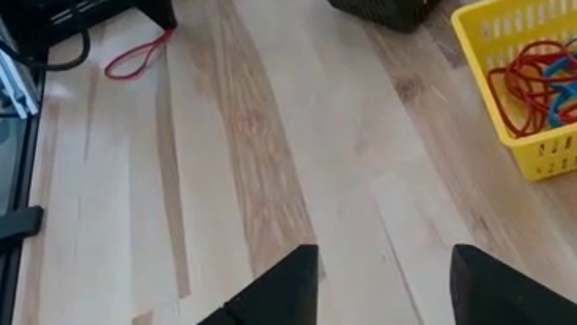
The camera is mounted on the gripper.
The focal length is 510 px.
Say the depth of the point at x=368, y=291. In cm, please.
29.1 centimetres.
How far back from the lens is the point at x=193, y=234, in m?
0.366 metres.
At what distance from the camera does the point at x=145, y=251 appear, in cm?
37.5 centimetres.
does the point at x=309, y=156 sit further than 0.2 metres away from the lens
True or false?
True.
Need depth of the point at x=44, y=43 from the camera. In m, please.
0.605 metres.
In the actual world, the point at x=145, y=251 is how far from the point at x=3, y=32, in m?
0.324 metres.
